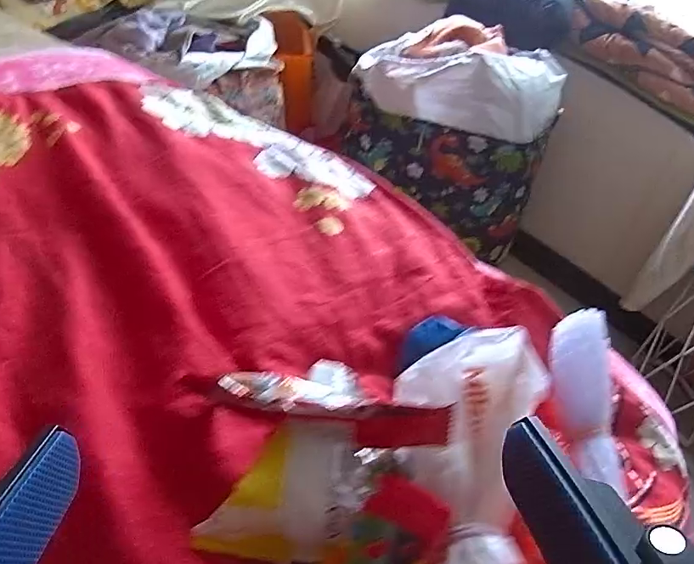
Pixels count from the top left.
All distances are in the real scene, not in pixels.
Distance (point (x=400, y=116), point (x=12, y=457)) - 1111 millimeters
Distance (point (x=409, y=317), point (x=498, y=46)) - 1044 millimeters
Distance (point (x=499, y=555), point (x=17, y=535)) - 167 millimeters
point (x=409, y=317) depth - 341 millimeters
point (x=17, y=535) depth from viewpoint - 70 millimeters
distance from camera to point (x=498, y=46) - 1137 millimeters
